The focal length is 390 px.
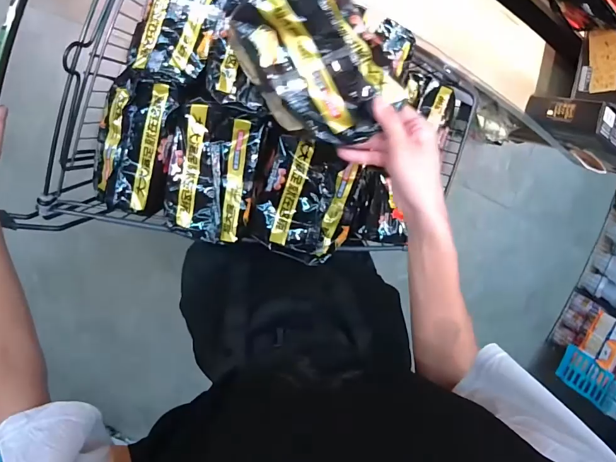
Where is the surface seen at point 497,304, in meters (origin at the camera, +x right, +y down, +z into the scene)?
(0.966, 0.405, 1.820)

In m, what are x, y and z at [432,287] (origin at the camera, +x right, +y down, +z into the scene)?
(0.130, 0.062, 0.396)

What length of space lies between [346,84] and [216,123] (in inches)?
8.96

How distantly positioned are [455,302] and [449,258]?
0.173 ft

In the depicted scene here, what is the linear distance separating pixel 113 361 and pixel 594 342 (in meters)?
2.363

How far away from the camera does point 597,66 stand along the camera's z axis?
0.568m

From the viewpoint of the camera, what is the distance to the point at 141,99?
50.4cm

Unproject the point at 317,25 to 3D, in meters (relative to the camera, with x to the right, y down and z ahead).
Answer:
(0.008, -0.206, 0.352)

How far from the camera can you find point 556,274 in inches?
75.41

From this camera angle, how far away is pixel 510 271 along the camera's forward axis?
1.747m

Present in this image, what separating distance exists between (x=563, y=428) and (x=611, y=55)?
0.706m

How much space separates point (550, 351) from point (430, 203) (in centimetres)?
234.3

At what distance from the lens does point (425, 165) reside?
36.9 cm

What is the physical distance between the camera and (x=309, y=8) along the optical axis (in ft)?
1.119

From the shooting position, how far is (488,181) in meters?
1.569

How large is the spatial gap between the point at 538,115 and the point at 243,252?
2.242 ft

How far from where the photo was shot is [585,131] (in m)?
0.608

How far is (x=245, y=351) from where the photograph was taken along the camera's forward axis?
44.2cm
